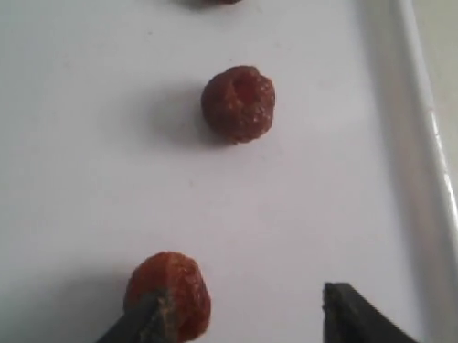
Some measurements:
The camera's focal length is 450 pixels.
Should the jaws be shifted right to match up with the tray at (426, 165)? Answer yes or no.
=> Yes
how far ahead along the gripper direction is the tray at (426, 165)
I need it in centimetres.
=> 7.5
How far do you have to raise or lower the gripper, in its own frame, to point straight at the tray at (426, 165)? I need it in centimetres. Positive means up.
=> 2.0
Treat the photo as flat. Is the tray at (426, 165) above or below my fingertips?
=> Above
